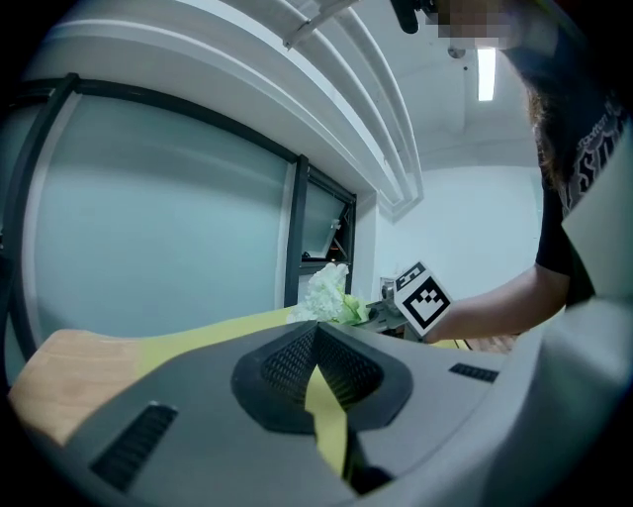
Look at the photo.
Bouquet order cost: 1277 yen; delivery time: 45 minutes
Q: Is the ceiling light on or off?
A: On
Q: Check the photo: how much farther is pixel [331, 160] than pixel [209, 311]?
A: 0.371 meters.
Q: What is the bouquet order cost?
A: 1277 yen
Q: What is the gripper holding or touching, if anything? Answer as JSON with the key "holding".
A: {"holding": null}
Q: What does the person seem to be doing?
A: Handling white flowers with a marker-tagged device
